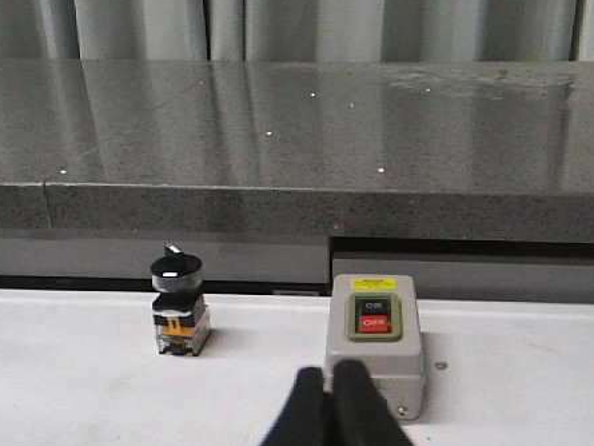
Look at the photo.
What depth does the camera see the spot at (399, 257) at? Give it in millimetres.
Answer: 522 millimetres
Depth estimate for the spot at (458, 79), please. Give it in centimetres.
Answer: 90.8 centimetres
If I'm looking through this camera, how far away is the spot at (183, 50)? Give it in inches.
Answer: 43.5 inches
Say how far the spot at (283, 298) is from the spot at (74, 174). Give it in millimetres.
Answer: 198 millimetres
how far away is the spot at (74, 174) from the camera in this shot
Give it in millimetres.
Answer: 546 millimetres
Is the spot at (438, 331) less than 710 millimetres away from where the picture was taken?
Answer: Yes
